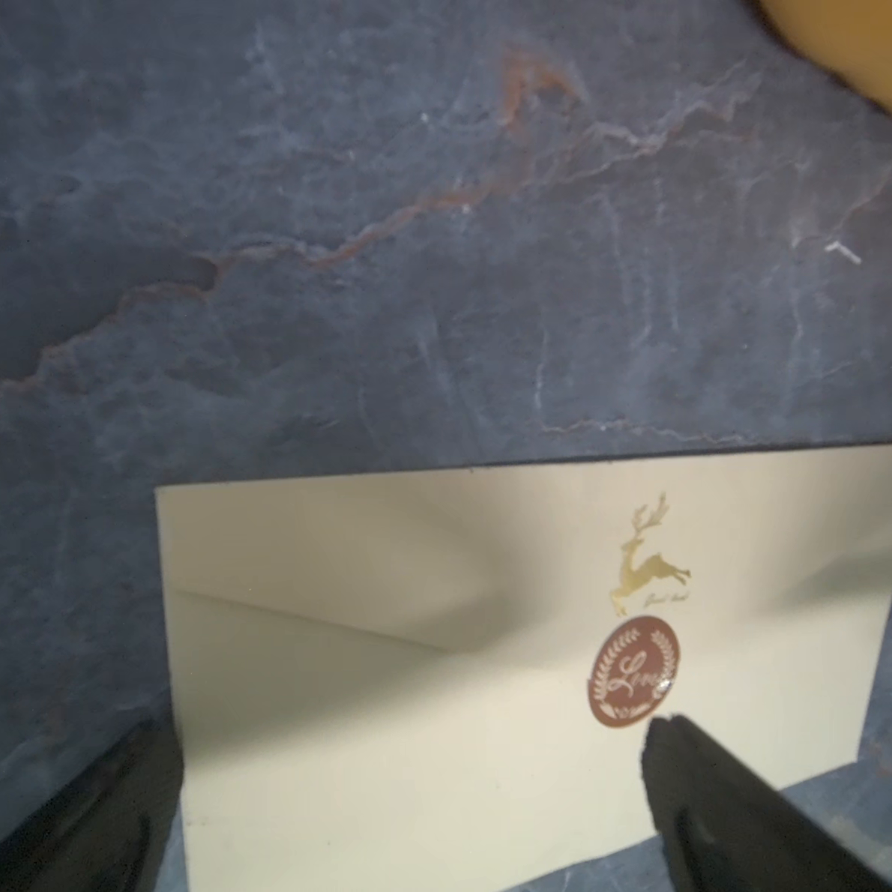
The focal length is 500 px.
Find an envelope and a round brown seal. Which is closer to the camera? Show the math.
Envelope: at (437, 635), depth ≈ 11.3 cm
Round brown seal: at (636, 663), depth ≈ 13.6 cm
Comparison: 11.3 < 13.6
Closer to the camera: envelope
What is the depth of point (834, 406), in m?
0.14
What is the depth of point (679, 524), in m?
0.13
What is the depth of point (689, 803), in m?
0.08
